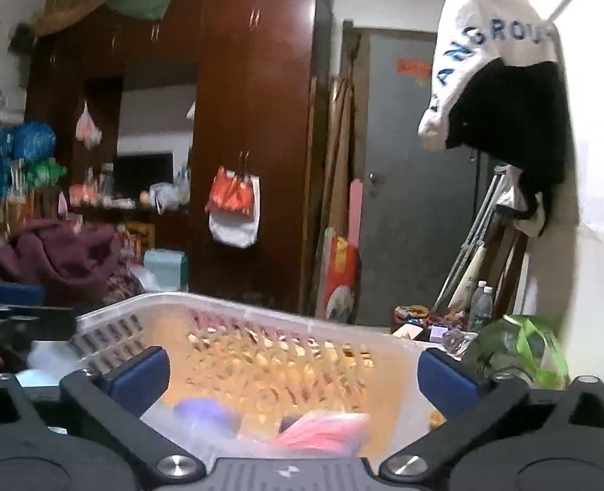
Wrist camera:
nearer the camera? point 107,320 or point 175,270 -> point 107,320
Distance of point 19,192 from the lens? No need to be exact. -> 2.4m
farther from camera: point 164,6 than point 113,343? -> yep
How far into the scene is point 564,143, counting from the camera? No need to be exact. -> 1.0m
What's the distance from my viewpoint to point 117,46? No need to be exact. -> 2.5m
